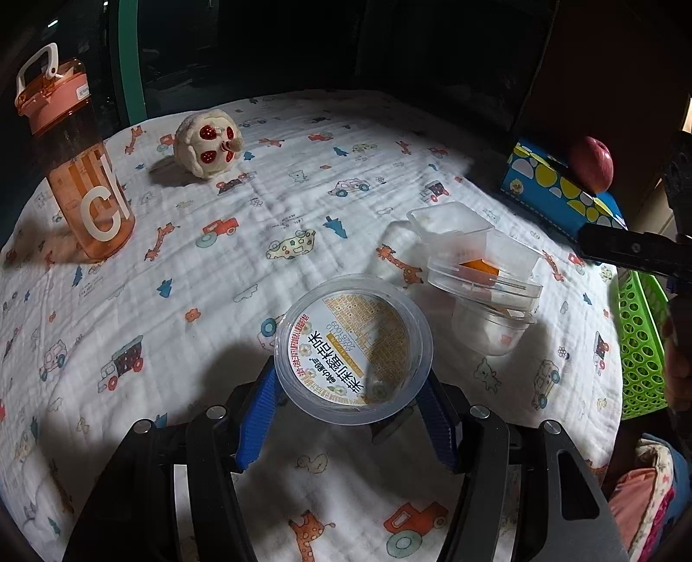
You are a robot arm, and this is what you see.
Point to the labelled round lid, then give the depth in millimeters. (353, 348), 118 millimeters
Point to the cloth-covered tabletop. (182, 277)
